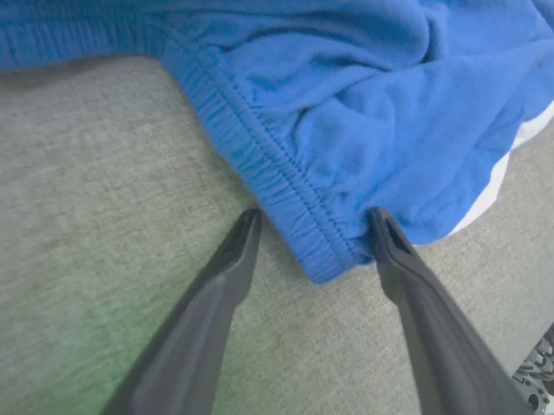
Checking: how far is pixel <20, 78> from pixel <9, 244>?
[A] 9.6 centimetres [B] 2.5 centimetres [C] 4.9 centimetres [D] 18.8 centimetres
C
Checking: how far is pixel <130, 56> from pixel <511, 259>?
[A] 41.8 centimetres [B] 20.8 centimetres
B
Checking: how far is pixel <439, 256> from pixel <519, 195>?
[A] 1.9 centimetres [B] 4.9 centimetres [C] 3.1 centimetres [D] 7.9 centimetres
D
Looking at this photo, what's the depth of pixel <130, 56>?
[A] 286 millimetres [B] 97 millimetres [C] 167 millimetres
B
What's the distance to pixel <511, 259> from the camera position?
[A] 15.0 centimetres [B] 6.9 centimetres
A
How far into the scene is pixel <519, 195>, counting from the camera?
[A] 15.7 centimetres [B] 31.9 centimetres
A
